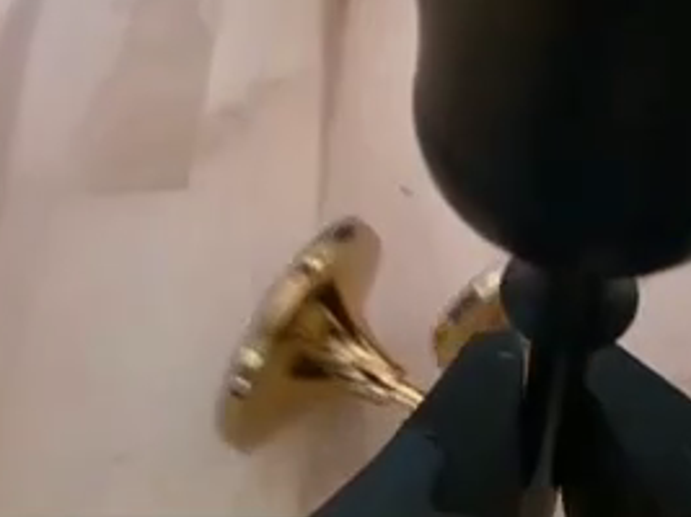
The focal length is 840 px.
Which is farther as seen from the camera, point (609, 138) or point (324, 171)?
point (324, 171)

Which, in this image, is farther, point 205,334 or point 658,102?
point 205,334

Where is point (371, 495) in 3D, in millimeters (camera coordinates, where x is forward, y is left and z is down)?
(65, -2, 18)

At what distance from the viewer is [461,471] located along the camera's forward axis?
0.067 meters

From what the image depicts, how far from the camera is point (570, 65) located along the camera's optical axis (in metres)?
0.061

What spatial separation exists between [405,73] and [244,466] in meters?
0.165

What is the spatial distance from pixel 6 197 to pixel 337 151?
117 mm

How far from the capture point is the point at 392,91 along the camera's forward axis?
1.060ft

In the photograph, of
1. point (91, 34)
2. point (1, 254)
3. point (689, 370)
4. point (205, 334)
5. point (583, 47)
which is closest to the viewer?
point (583, 47)

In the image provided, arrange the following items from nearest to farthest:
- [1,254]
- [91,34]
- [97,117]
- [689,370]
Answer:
1. [689,370]
2. [1,254]
3. [97,117]
4. [91,34]

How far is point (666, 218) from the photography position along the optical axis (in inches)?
2.80

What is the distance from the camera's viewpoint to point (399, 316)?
0.865 ft

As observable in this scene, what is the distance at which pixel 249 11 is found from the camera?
36.1 cm

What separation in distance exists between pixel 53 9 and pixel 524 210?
0.347 meters

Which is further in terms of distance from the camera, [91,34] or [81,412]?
[91,34]

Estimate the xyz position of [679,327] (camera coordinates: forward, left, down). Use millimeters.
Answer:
(249, -103, 22)

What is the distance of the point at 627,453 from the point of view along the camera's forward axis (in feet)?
0.225

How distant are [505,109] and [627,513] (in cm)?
3.5

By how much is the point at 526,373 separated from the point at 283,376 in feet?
0.400

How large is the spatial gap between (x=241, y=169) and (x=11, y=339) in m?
0.092

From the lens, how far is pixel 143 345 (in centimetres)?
26.9

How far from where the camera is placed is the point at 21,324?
0.279 metres

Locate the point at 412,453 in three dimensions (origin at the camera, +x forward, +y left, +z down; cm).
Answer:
(7.1, -0.6, 1.6)
